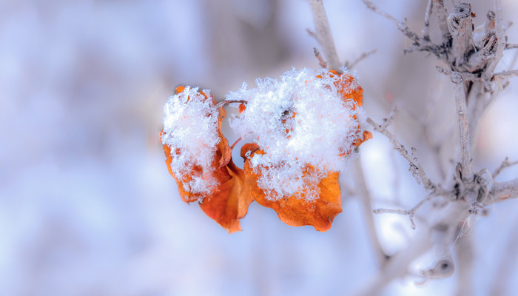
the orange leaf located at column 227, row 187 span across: 15mm
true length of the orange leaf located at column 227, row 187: 34mm
